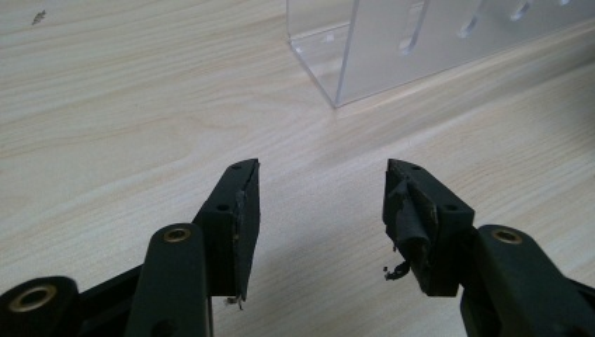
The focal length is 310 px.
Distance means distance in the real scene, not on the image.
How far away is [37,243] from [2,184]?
41 mm

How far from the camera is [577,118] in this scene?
179mm

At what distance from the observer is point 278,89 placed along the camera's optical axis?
186 millimetres

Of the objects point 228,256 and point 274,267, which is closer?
point 228,256

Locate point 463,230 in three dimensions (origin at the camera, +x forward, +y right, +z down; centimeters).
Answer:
(7.3, 4.0, 1.5)

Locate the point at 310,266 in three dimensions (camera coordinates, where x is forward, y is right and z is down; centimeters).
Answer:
(13.1, 0.6, 4.2)

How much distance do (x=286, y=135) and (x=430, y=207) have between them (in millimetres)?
103

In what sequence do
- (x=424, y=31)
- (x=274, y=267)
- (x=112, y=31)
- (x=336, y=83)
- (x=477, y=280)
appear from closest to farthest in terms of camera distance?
(x=477, y=280) < (x=274, y=267) < (x=424, y=31) < (x=336, y=83) < (x=112, y=31)

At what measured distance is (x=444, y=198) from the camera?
0.255 feet

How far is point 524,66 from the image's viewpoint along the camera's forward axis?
20.2cm

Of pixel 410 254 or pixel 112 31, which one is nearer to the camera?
pixel 410 254

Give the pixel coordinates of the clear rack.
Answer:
[393,48]

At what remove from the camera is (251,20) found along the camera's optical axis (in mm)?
220

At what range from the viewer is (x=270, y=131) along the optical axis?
0.169m

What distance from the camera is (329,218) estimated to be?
14.2 centimetres

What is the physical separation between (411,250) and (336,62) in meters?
0.148

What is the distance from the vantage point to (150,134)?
16.6cm

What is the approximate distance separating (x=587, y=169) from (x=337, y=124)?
13.4cm
